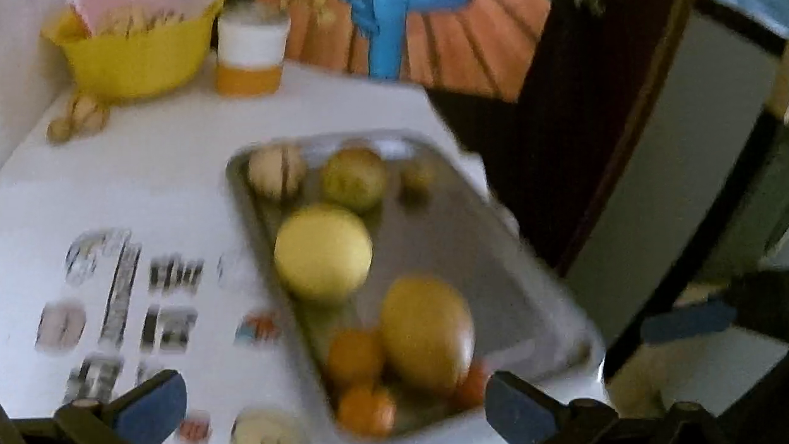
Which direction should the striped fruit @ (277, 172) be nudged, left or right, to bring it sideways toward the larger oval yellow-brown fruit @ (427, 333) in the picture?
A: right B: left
A
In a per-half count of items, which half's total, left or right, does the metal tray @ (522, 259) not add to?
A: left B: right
A
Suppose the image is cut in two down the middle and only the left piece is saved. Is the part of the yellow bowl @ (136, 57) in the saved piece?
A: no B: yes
B
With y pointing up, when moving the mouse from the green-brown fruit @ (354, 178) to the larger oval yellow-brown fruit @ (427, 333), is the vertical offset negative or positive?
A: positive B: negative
B
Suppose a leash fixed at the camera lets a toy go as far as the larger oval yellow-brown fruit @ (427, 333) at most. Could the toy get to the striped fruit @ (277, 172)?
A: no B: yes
A
